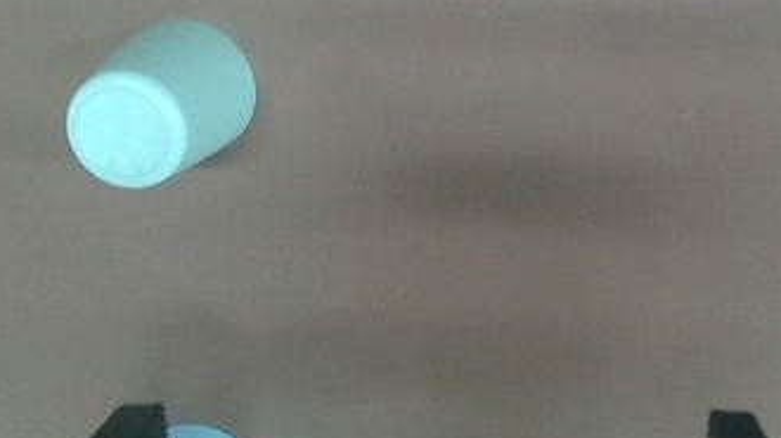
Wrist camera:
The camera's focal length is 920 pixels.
how wide would u say the blue cup at pixel (173, 95) is
I need it in millimetres. No need to be exact. Say it as you would aloud. sixty-seven millimetres
Estimate how far from the lens the blue cup at pixel (173, 95) is. I need it in millimetres. No need to be exact. Say it as you would aloud. four hundred eighteen millimetres
What's the real length of the blue cup at pixel (173, 95), longest dimension? I need it in millimetres. No need to be exact. Say it as you would aloud. ninety-eight millimetres
